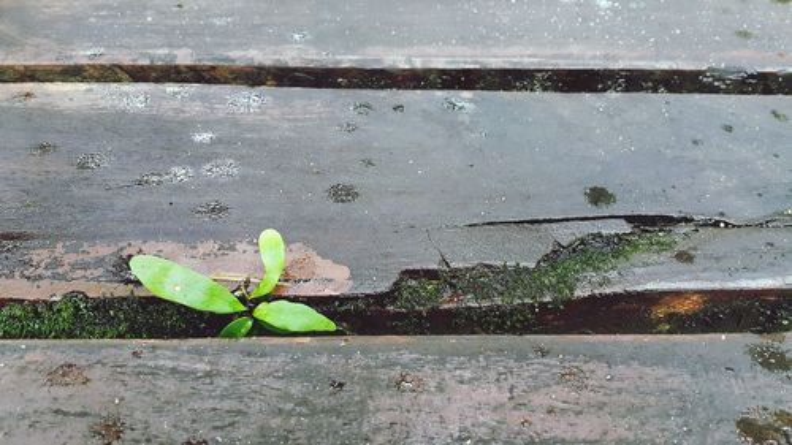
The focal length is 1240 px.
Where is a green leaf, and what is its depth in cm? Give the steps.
Position in the image: (182, 285)
Opposite edges: (130, 263), (244, 309)
Size in pixels = √((244 - 130)² + (309 - 263)²) = 123 px
Physical size ≈ 5.0 cm
Depth = focal length × physical size / size in pixels = 1240 × 5.0 / 123 = 50.4 cm
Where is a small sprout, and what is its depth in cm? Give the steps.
Position in the image: (228, 301)
Opposite edges: (130, 268), (335, 323)
Size in pixels = √((335 - 130)² + (323 - 268)²) = 212 px
Physical size ≈ 8.6 cm
Depth = focal length × physical size / size in pixels = 1240 × 8.6 / 212 = 50.3 cm
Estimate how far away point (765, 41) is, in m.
0.64
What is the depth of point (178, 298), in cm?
49.7
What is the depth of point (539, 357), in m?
0.49
